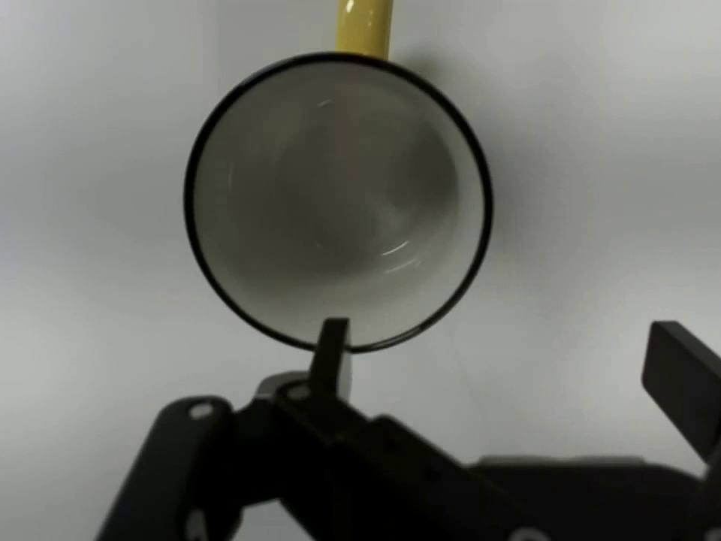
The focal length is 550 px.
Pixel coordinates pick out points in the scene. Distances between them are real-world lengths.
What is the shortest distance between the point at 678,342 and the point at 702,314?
0.163 meters

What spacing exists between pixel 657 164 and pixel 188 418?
23.7 cm

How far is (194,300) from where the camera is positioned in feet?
0.959

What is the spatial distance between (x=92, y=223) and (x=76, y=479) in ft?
0.525

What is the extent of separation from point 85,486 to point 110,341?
0.330 ft

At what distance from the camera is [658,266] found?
0.868 feet

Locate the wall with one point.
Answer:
[383, 319]

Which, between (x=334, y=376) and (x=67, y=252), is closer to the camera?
(x=334, y=376)

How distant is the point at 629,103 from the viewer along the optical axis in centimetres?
24.2

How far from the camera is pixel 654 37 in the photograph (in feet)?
0.765

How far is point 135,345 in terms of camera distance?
0.304 meters

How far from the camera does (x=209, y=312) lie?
293 millimetres

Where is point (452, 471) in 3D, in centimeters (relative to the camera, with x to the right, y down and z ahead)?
(1.4, 3.1, 8.4)

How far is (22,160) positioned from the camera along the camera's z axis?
276 mm

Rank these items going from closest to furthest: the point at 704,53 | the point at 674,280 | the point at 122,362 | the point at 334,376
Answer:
the point at 334,376, the point at 704,53, the point at 674,280, the point at 122,362

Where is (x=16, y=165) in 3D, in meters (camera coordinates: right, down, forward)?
(-0.164, -0.050, 0.277)

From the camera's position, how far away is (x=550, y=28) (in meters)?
0.237

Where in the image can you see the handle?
(364, 30)

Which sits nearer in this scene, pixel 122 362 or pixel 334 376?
pixel 334 376
